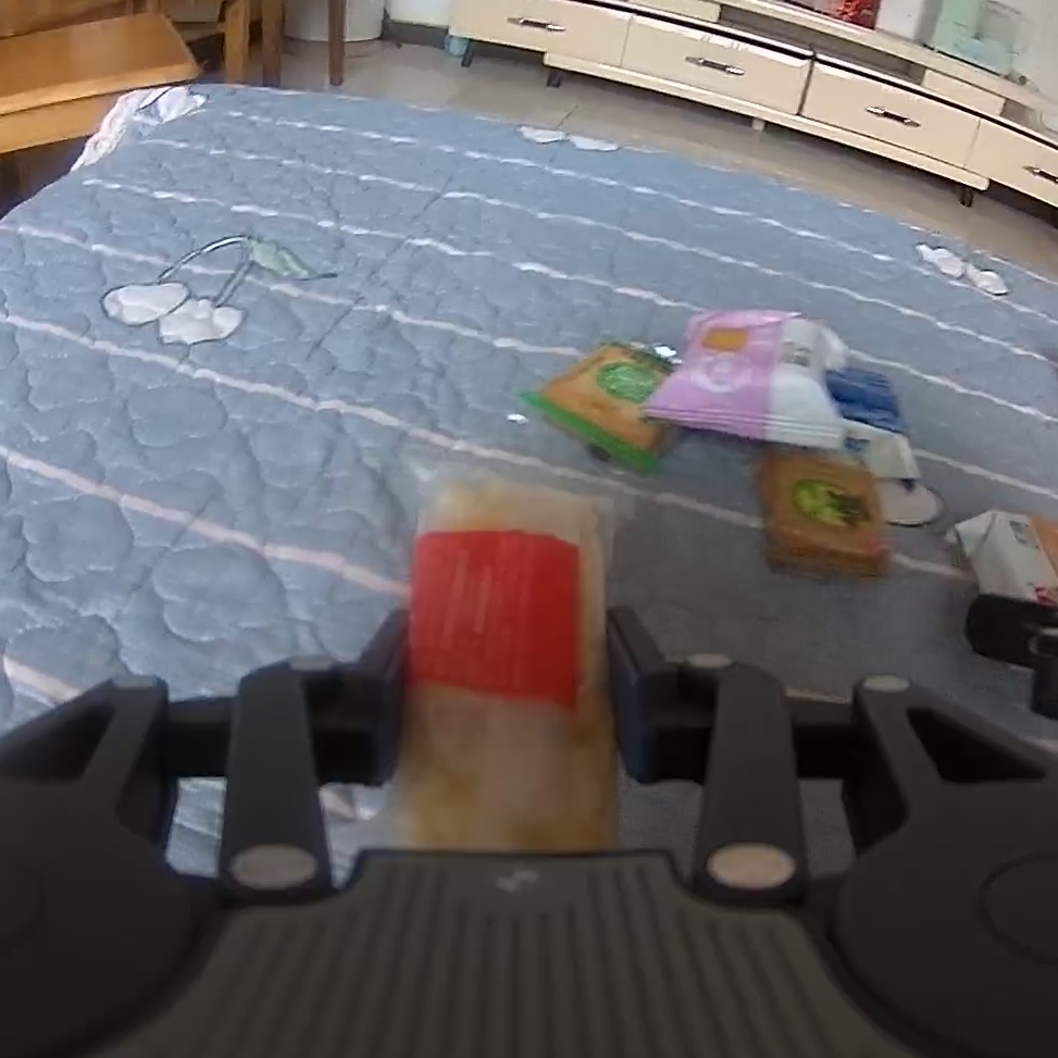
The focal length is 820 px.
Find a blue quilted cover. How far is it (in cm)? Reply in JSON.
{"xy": [86, 373], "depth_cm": 27.8}
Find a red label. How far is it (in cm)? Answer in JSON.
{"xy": [502, 623], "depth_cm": 13.3}
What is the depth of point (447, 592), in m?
0.14
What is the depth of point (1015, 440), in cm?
33.2
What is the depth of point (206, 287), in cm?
33.7
